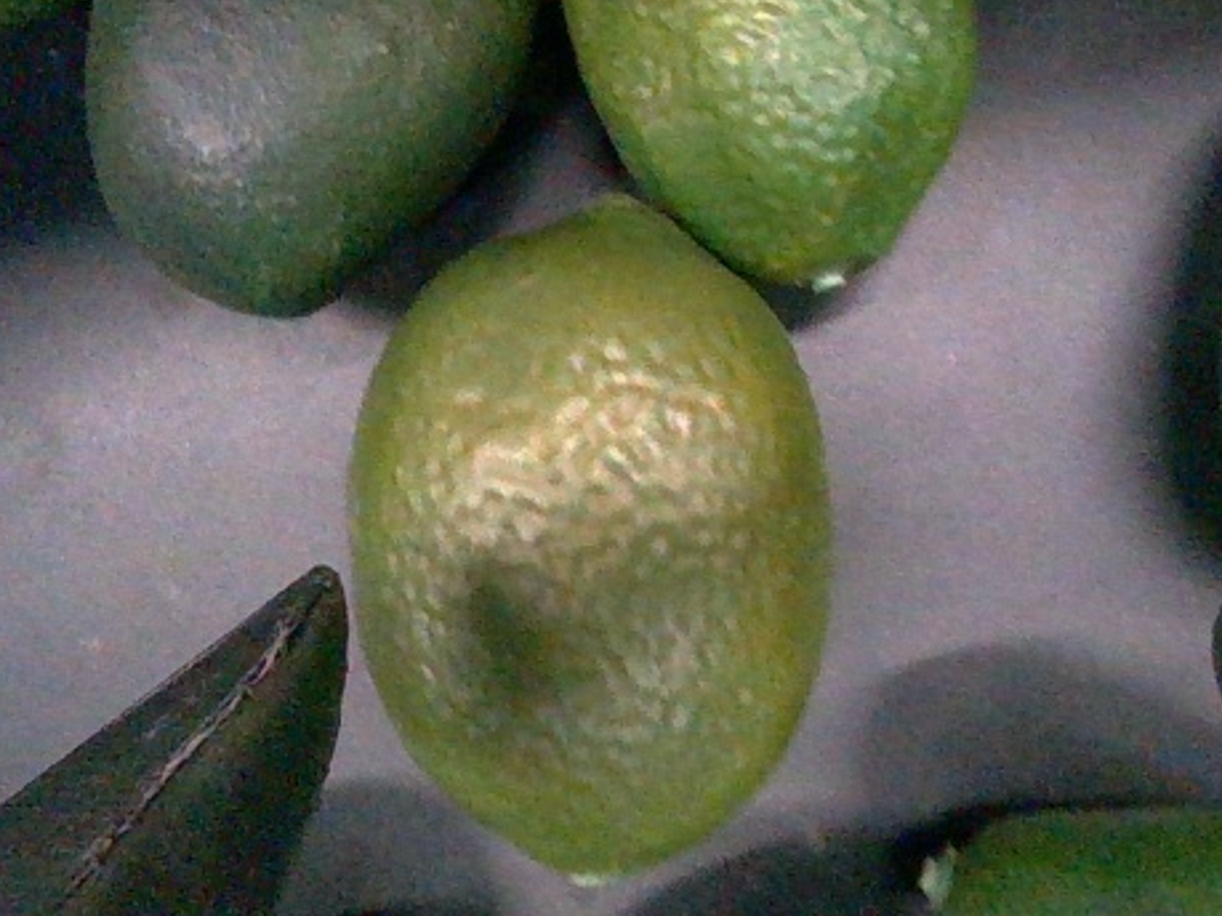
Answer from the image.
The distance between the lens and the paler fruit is 125 millimeters.
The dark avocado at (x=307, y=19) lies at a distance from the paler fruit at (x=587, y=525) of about 72 millimeters.
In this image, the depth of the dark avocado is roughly 132 millimeters.
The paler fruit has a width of 62 millimeters.
